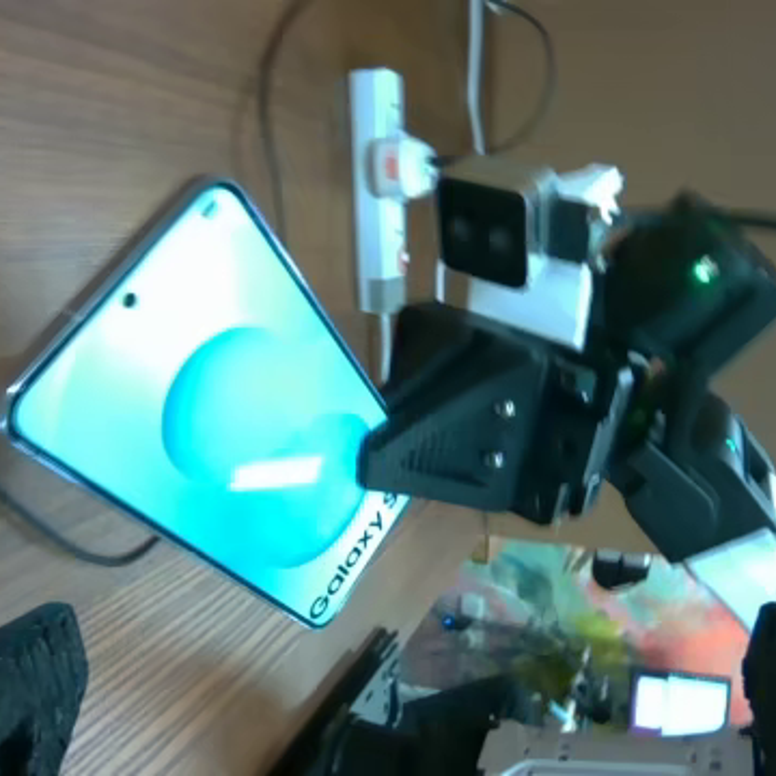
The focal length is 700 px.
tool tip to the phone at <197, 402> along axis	7 cm.
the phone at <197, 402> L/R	Left.
